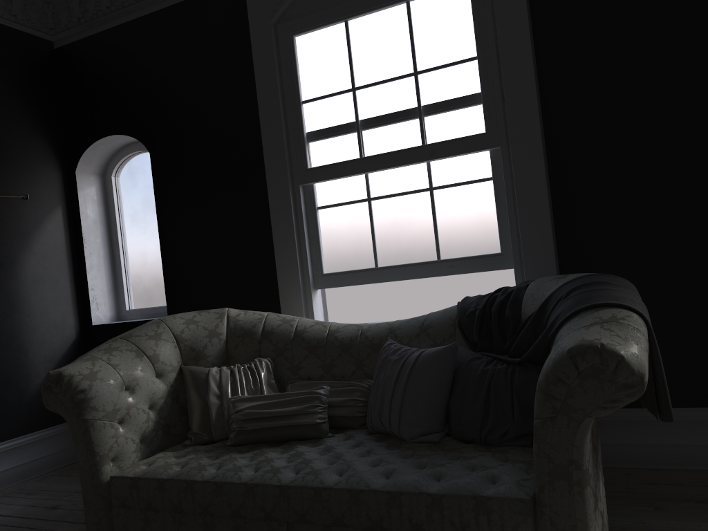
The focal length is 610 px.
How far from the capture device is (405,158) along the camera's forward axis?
3.84 meters

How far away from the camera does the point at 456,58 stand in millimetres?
3701

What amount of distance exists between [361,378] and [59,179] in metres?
3.38

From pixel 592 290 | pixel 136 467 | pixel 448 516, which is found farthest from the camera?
pixel 136 467

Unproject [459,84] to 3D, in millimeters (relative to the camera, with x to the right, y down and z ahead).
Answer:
(637, -1170, 3702)

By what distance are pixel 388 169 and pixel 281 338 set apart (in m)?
1.27

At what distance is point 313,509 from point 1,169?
3818 millimetres

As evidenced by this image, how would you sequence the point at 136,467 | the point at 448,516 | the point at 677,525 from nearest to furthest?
1. the point at 448,516
2. the point at 677,525
3. the point at 136,467

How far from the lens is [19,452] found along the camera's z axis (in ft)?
15.0

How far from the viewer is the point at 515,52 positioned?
11.5 feet

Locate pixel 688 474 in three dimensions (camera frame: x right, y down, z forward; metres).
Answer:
(1.77, 1.04, 3.24)

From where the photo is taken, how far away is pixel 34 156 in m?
4.96

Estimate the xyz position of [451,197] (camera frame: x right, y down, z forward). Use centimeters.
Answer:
(61, -50, 381)

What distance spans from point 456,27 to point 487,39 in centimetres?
22

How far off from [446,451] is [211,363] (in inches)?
62.7

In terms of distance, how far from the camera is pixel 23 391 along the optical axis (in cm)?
467

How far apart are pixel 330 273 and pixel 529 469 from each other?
2.15 m

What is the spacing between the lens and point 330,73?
13.3 feet

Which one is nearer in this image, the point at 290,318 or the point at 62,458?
the point at 290,318

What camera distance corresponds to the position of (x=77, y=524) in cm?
353

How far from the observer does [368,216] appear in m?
4.05

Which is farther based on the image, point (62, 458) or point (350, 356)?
point (62, 458)
